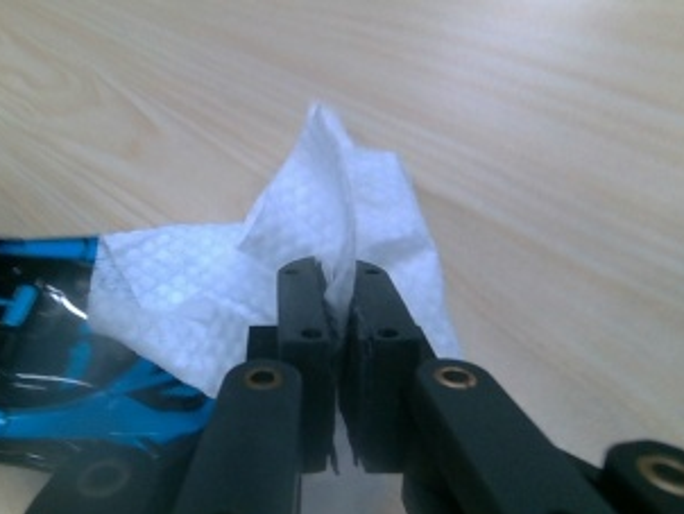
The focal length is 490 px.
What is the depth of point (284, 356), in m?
0.072
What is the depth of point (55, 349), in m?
0.120
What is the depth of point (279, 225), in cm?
10.5
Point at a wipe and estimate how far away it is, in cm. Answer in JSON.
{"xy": [184, 277], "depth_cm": 10.3}
